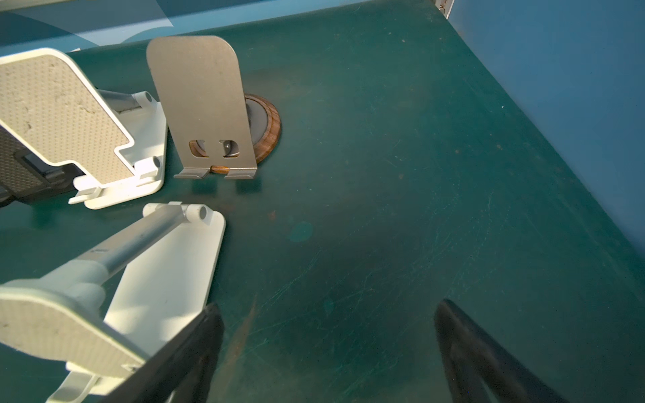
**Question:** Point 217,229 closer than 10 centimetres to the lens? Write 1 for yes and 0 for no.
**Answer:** 0

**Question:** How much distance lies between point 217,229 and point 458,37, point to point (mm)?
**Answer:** 344 millimetres.

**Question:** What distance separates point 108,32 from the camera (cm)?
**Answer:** 31.9 centimetres.

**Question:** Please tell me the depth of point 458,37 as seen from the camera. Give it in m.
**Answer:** 0.286 metres.

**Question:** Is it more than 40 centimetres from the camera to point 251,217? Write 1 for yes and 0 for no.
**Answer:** 0

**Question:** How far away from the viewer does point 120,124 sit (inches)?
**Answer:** 6.7 inches.

